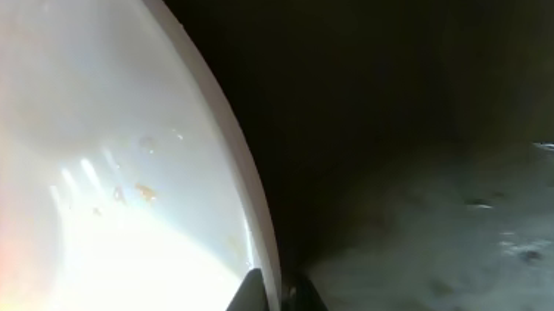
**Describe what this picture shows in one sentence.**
A close-up view shows part of a glossy, pale, curved-edged object with a few small spots on the left, beside a dark surface with some shiny patches, and the dark tips of a gripper at the bottom edge.

**Does the camera see the point at (x=235, y=190) at a greater distance than the point at (x=550, y=307)? Format: JSON**
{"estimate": true}

**please estimate depth for the point at (x=548, y=240)
(in m) Format: JSON**
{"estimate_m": 0.087}

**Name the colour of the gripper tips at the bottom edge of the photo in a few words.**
Black or very dark

